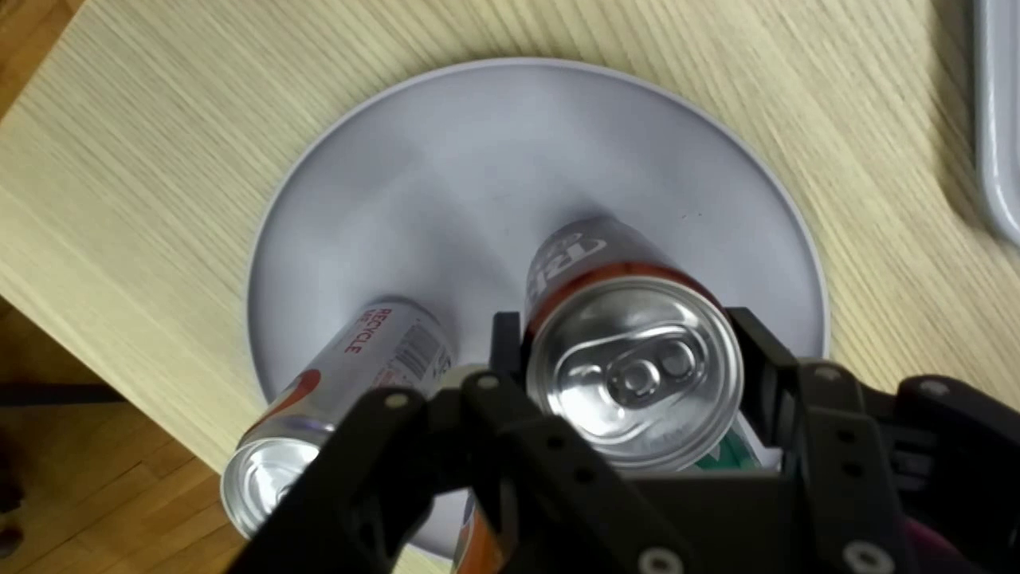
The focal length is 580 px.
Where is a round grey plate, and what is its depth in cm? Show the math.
Pixel: (508, 146)
Edge pixels: (258, 238), (788, 197)
Span in the image = sqrt((788 - 258)^2 + (238 - 197)^2) = 532 px
Physical span: about 22.4 cm
Distance from the camera = focal length * physical span / span in the image = 580 * 22.4 / 532 = 24.4 cm
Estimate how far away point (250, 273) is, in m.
0.261
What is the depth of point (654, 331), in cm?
14.8
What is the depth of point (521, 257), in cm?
26.1
